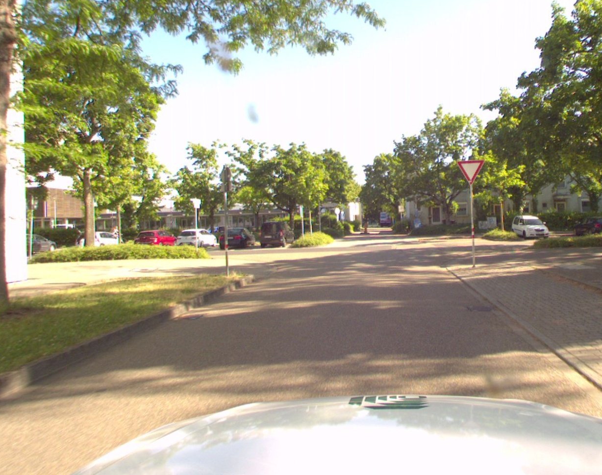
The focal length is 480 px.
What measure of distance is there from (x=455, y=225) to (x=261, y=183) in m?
17.4

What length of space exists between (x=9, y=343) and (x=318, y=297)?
4.93 metres

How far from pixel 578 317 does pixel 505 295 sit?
2.24m

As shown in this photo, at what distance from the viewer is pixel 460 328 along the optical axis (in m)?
6.38

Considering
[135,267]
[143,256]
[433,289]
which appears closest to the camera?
[433,289]

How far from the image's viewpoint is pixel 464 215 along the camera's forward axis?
4943 centimetres

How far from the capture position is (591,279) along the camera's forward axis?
29.0 feet

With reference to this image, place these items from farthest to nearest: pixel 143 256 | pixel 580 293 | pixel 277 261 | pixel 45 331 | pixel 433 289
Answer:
pixel 143 256 → pixel 277 261 → pixel 433 289 → pixel 580 293 → pixel 45 331

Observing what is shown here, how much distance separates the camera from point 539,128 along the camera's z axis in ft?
53.4

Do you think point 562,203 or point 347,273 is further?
point 562,203

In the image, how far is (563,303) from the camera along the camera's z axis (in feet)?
24.1

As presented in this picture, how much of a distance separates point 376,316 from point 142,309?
3957 mm

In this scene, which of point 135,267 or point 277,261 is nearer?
point 135,267

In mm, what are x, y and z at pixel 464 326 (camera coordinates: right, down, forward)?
(2312, 1236, 6453)

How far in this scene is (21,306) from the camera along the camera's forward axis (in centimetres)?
802

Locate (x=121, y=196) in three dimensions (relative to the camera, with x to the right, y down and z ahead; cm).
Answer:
(-1218, -292, 3596)

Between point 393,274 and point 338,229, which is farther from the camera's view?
point 338,229

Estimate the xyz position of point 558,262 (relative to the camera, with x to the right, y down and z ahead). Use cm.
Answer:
(727, 71, 1246)

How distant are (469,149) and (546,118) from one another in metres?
24.2

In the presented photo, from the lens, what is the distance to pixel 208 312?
9272 mm

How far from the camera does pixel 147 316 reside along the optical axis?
8224 mm

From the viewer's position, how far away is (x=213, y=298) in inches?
418

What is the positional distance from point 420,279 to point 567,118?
41.7ft
